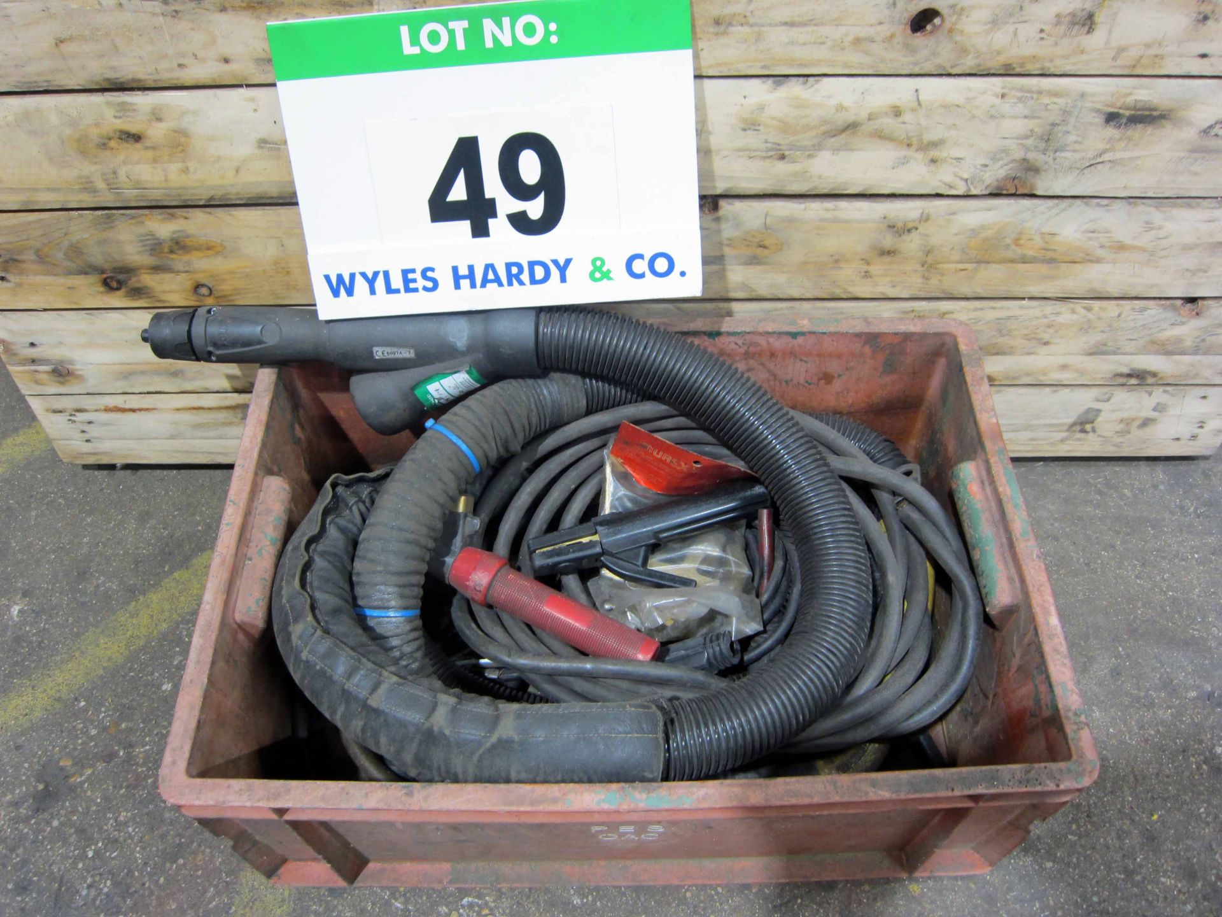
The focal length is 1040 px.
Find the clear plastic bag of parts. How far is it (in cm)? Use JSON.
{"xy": [680, 559], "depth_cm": 74.6}
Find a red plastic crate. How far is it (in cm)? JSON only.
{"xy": [644, 824], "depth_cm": 61.9}
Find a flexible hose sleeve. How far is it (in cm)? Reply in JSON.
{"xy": [798, 503], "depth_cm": 69.6}
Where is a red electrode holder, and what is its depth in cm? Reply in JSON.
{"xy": [547, 607], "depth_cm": 68.2}
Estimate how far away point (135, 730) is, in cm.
83.2
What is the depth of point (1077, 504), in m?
0.96
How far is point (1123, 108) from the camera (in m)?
0.69
